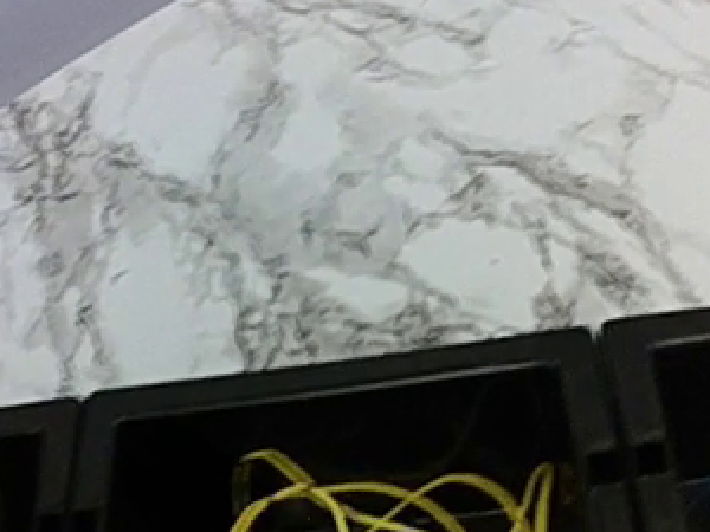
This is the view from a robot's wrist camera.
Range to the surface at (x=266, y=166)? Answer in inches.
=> 13.5 inches
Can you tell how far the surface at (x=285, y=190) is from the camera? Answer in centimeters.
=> 33.2 centimeters
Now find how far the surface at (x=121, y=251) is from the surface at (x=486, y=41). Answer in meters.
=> 0.190 meters
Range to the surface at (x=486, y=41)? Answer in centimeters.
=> 37.0 centimeters
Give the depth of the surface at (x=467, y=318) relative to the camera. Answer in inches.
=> 10.9 inches
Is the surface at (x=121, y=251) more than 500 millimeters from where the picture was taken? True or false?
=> false
